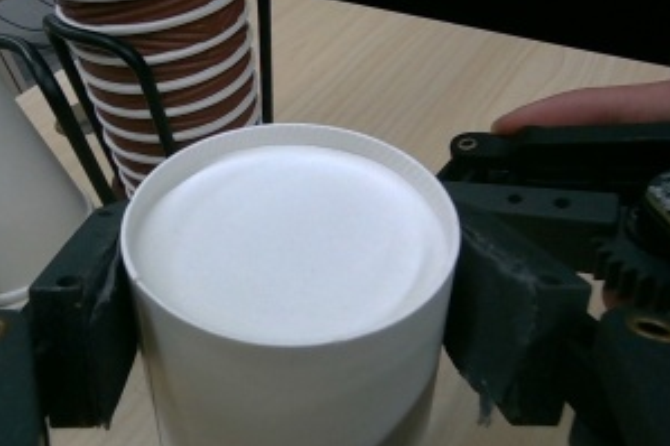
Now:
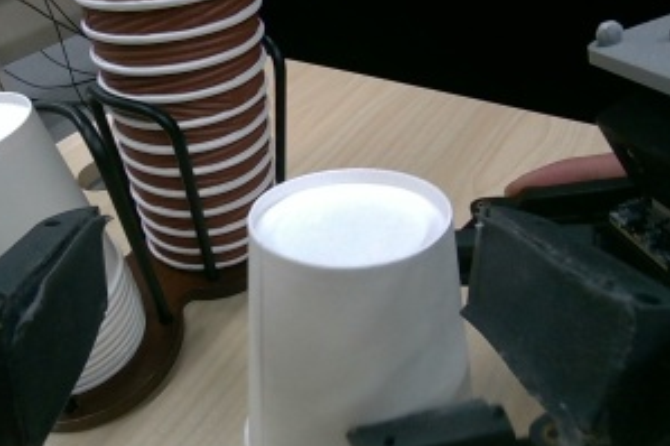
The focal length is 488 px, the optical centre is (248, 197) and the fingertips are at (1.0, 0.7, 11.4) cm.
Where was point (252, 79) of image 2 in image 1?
[228, 5]
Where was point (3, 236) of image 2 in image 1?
out of view
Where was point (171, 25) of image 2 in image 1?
out of view
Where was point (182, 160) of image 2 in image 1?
[152, 100]
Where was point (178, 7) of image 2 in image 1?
out of view
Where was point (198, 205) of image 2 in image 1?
[173, 149]
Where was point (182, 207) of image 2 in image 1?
[157, 153]
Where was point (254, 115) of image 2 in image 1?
[233, 47]
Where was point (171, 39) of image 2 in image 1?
out of view
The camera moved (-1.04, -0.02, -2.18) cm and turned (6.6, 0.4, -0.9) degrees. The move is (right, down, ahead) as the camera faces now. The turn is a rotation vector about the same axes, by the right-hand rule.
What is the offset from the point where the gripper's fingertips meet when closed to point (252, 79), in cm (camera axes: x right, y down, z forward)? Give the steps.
Same point in image 1: (228, 5)
Lens distortion: small
Corrected for the turn = (228, 5) rotated by (-6.6, -0.4, 0.9) degrees = (228, 67)
Disparity in x = 228 − 252 = -24 px
Pixels from centre = 228 − 248 = -20 px
Depth = (focal length × move right − pixels from centre × move ahead) ÷ disparity = (488 × (-1.04) − (-20) × (-2.18)) ÷ (-24) = (-507.52 − 43.6) ÷ (-24) = -551.12 ÷ (-24) = 23.0 cm
Right of the camera = (x − centre x) × depth ÷ focal length = (252 − 248) × 23.0 ÷ 488 = 0.2 cm
Down from the camera = (y − centre y) × depth ÷ focal length = (79 − 197) × 23.0 ÷ 488 = -5.6 cm
From the fingertips = (right, down, depth) − fingertips = (0.2, -5.6, 23.0) − (1.0, 0.7, 11.4) = (-0.8, -6.3, 11.6) cm
Is that point where the fingertips would close? no
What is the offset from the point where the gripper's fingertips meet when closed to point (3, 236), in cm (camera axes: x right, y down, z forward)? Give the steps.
Same point in image 1: out of view, so can't triangulate
Estimated depth ≈ 18.3 cm
Right of the camera = (x − centre x) × depth ÷ focal length = (3 − 248) × 18.3 ÷ 488 = -9.2 cm
Down from the camera = (y − centre y) × depth ÷ focal length = (236 − 197) × 18.3 ÷ 488 = 1.5 cm
From the fingertips = (right, down, depth) − fingertips = (-9.2, 1.5, 18.3) − (1.0, 0.7, 11.4) = (-10.2, 0.8, 6.9) cm
Is that point where the fingertips would close? no
